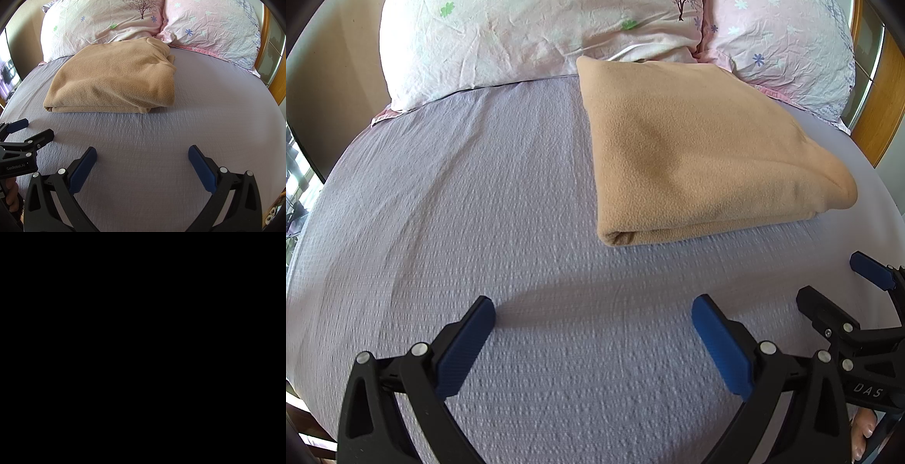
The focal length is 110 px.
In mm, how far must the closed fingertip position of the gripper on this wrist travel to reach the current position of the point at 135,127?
26

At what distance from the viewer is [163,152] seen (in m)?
0.121

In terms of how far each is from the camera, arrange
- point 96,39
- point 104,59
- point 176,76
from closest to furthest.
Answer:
point 104,59 → point 176,76 → point 96,39

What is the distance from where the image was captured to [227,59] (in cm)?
28.5

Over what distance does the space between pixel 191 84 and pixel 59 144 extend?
24.9 cm

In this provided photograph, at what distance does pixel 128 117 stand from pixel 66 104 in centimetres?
9.4

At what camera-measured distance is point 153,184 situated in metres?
0.100

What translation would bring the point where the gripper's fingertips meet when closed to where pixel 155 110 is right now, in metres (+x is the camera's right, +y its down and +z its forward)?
(0.018, -0.044, 0.026)

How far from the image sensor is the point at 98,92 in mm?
119

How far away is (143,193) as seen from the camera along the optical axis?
9.4cm

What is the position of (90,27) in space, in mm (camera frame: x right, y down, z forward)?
(-167, -282, 238)

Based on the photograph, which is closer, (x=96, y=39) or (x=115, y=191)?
(x=115, y=191)

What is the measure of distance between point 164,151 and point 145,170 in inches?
1.24

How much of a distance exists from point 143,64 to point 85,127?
4.65 inches

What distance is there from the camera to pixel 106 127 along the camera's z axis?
13.8 centimetres

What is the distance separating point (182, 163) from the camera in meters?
0.113

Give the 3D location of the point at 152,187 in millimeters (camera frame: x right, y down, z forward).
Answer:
(11, 76, 98)

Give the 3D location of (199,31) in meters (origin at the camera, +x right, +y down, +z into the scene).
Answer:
(0.178, -0.261, 0.233)

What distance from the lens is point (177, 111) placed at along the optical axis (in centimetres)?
15.6

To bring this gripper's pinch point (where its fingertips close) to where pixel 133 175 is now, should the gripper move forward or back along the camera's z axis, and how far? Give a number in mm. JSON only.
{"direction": "back", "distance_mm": 24}

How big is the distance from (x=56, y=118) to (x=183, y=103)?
21.1 cm

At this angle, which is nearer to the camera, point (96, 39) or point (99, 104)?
point (99, 104)

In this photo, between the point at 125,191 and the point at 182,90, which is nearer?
the point at 125,191

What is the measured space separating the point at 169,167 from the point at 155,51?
0.553ft

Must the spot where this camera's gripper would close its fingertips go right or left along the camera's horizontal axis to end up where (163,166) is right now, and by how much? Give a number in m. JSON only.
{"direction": "right", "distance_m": 0.022}

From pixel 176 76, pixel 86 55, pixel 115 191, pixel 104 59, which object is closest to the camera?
pixel 115 191

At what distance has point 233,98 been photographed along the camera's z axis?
0.185 meters
